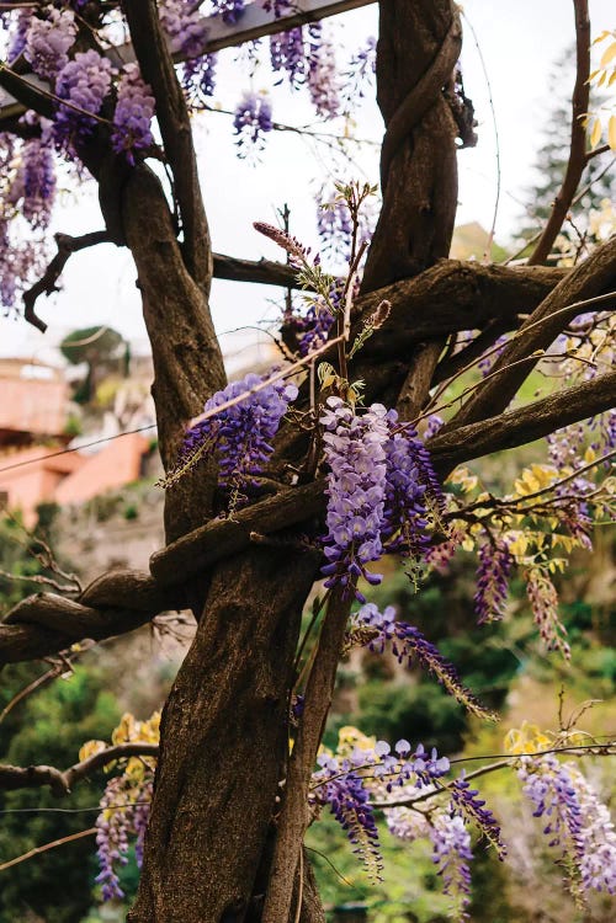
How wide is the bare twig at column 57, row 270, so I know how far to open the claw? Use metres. Probably around 0.02 m.
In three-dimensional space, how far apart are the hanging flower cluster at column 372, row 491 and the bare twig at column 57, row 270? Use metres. It's about 0.68 m.
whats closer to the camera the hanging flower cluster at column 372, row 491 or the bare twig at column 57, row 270 The hanging flower cluster, by the look of it.
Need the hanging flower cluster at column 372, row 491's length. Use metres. Around 0.18 m, longest side.
